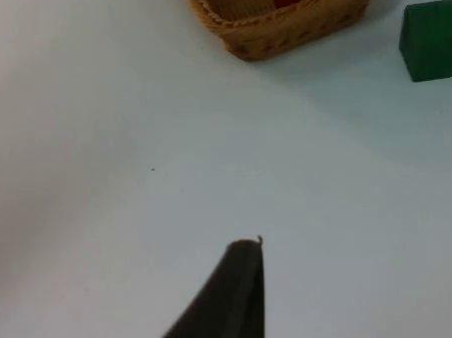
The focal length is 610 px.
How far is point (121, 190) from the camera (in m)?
0.478
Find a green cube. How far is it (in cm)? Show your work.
Pixel: (437, 39)
Edge pixels: (432, 2), (443, 77)
Size in the image = √((443 − 432)² + (77 − 2)²) = 76 px
Real size ≈ 6.6 cm
Distance from the camera = focal length × real size / size in the image = 610 × 6.6 / 76 = 53.0 cm
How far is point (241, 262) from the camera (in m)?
0.105
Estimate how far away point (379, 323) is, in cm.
40.0
